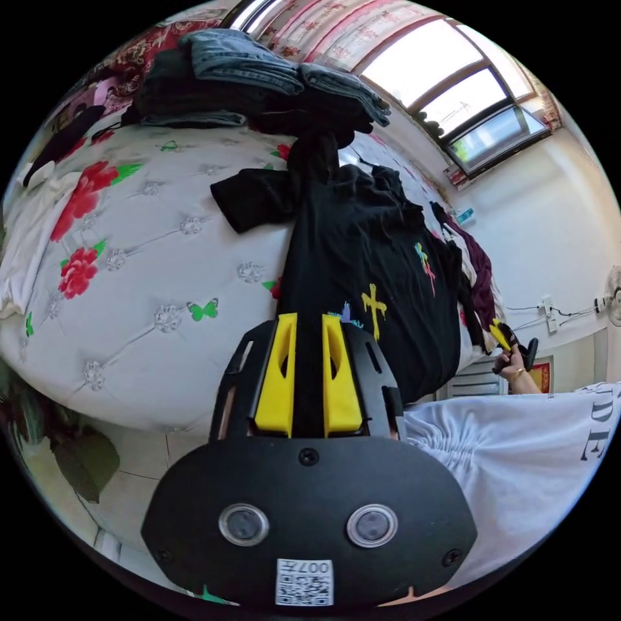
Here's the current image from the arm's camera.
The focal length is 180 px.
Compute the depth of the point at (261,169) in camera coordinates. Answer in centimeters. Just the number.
31
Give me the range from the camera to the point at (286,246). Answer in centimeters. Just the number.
34
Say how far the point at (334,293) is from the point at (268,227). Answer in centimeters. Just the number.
18
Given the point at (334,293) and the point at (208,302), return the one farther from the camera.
point at (334,293)
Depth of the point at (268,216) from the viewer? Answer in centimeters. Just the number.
31
